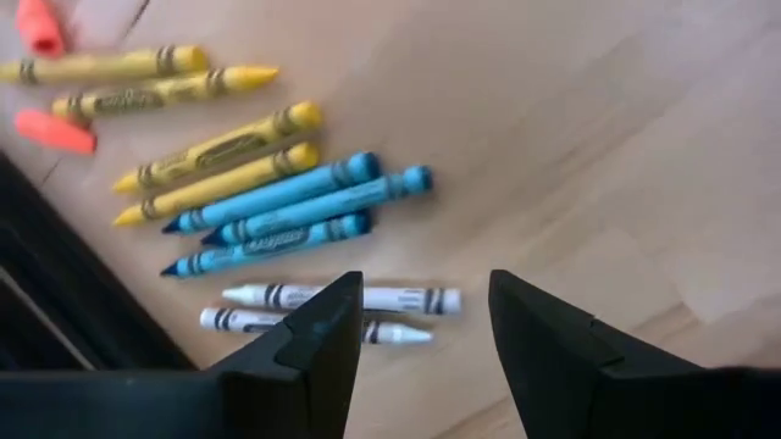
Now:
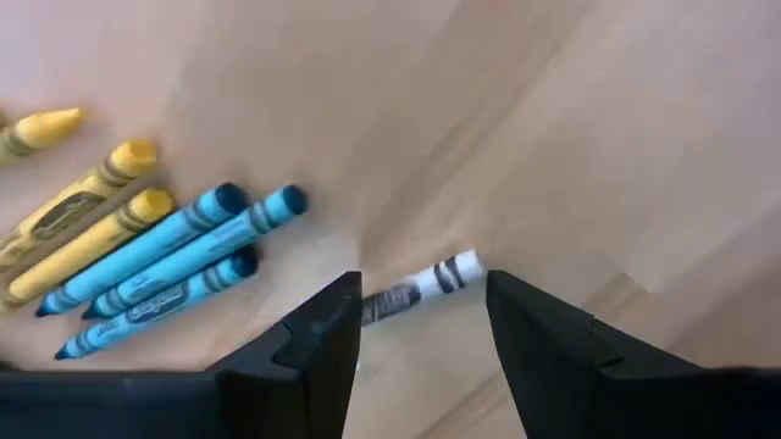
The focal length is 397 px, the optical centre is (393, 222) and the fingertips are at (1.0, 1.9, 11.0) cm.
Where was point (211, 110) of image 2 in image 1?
[380, 92]
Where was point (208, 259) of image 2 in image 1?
[337, 210]
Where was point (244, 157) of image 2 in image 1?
[393, 135]
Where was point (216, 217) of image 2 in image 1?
[357, 177]
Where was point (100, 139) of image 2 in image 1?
[282, 96]
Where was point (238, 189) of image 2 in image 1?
[377, 159]
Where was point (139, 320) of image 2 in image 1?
[253, 253]
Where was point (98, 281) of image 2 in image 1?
[232, 211]
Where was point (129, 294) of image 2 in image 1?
[255, 228]
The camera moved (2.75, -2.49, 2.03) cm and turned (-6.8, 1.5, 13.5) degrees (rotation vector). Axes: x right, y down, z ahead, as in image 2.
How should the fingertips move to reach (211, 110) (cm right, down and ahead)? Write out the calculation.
In image 1: (380, 92)
Lens distortion: small
With the camera's turn undone = (380, 92) rotated by (6.8, -1.5, -13.5) degrees = (332, 46)
Parallax in x = 332 − 211 = 121 px
Pixels from centre = 332 − 393 = -61 px
Depth = (focal length × move right − pixels from centre × move ahead) / parallax = (397 × 2.75 − (-61) × 2.03) / 121 = (1091.75 − (-123.83)) / 121 = 1215.58 / 121 = 10.0 cm
Right of the camera = (x − centre x) × depth / focal length = (211 − 393) × 10.0 / 397 = -4.6 cm
Down from the camera = (y − centre y) × depth / focal length = (110 − 222) × 10.0 / 397 = -2.8 cm
Offset = (right, down, depth) − fingertips = (-4.6, -2.8, 10.0) − (1.0, 1.9, 11.0) = (-5.6, -4.7, -1.0) cm
If I closed now, would that point be between the fingertips? no
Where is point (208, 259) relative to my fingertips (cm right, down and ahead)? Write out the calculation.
In image 1: (337, 210)
Lens distortion: small
With the camera's turn undone = (337, 210) rotated by (6.8, -1.5, -13.5) degrees = (319, 178)
Parallax in x = 319 − 208 = 111 px
Pixels from centre = 319 − 393 = -74 px
Depth = (focal length × move right − pixels from centre × move ahead) / parallax = (397 × 2.75 − (-74) × 2.03) / 111 = (1091.75 − (-150.22)) / 111 = 1241.97 / 111 = 11.2 cm
Right of the camera = (x − centre x) × depth / focal length = (208 − 393) × 11.2 / 397 = -5.2 cm
Down from the camera = (y − centre y) × depth / focal length = (259 − 222) × 11.2 / 397 = 1.0 cm
Offset = (right, down, depth) − fingertips = (-5.2, 1.0, 11.2) − (1.0, 1.9, 11.0) = (-6.2, -0.9, 0.2) cm
If I closed now, would that point be between the fingertips? no
